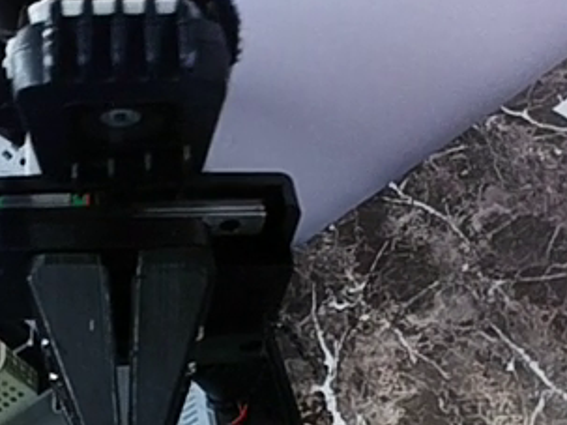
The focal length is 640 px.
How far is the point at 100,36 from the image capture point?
97 millimetres

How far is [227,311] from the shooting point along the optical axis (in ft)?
0.65

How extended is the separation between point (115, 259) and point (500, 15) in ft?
2.27

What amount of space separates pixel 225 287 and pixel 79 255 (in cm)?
5.1

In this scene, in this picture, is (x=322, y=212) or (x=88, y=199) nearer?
(x=88, y=199)

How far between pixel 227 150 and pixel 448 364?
1.141ft

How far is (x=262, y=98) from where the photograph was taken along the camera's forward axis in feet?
2.30

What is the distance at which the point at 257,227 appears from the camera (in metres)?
0.18

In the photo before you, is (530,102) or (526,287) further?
(530,102)

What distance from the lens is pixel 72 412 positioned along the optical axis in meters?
0.14

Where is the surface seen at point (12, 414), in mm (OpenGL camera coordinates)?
(-362, -274, -782)

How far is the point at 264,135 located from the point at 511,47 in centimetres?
32.7

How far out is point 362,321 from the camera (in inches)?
23.37

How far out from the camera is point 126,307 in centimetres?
16.2

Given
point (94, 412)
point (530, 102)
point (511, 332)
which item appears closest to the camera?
point (94, 412)

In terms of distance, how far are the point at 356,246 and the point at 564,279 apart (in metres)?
0.24

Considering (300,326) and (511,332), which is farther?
(300,326)

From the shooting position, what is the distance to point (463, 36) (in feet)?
2.38

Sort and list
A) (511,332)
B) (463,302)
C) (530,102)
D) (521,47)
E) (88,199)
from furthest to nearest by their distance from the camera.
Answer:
(521,47), (530,102), (463,302), (511,332), (88,199)

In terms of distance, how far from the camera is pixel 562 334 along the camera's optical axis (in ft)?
1.51

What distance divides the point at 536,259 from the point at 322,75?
311 mm

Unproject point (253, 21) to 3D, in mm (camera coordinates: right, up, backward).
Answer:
(-28, 202, -661)

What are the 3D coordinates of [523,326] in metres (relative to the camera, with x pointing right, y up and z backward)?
(0.194, -0.087, -0.488)
